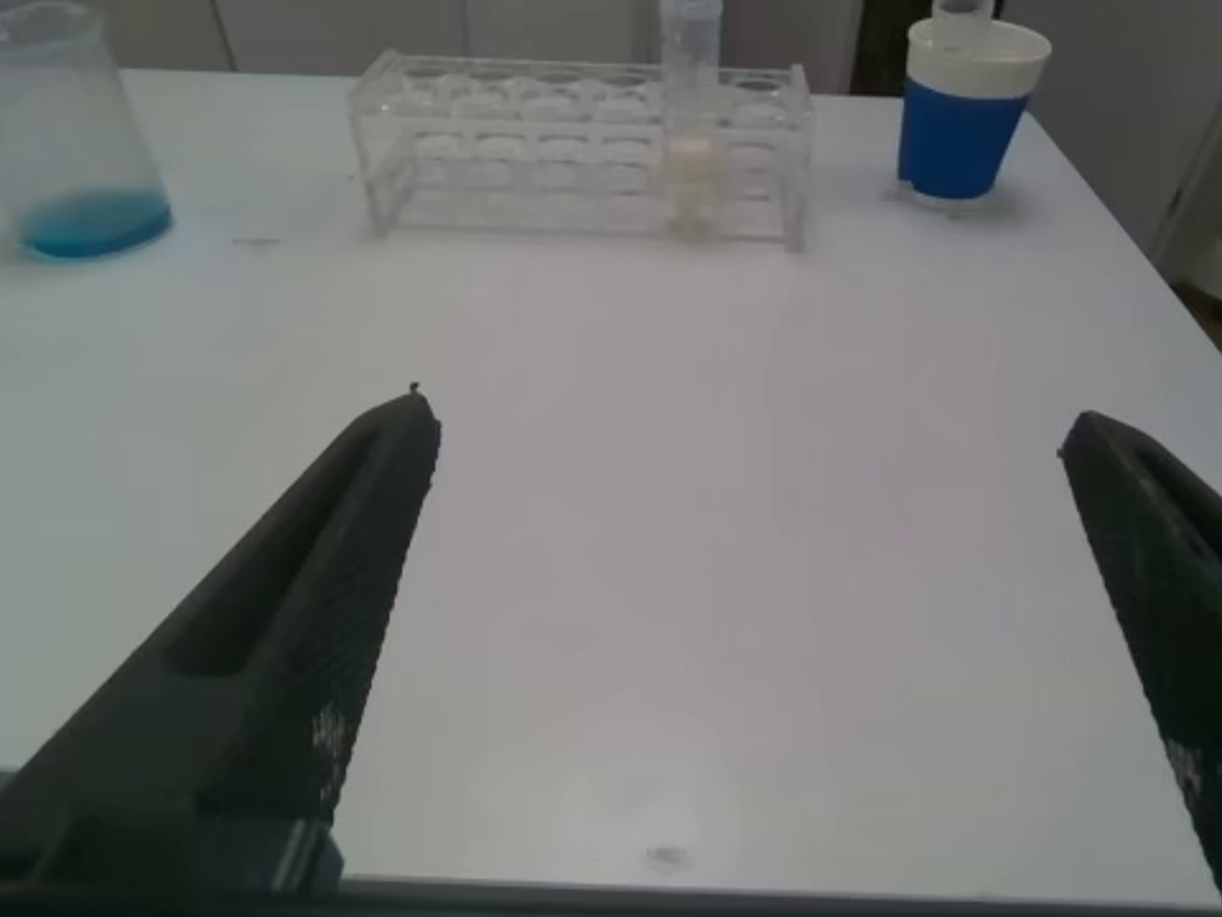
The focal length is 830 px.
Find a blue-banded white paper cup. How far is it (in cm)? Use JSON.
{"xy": [978, 59], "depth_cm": 43.4}
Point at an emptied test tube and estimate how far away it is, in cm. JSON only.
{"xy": [696, 151], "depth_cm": 43.1}
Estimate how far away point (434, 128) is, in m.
0.437
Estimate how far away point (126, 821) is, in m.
0.061
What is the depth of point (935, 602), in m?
0.281
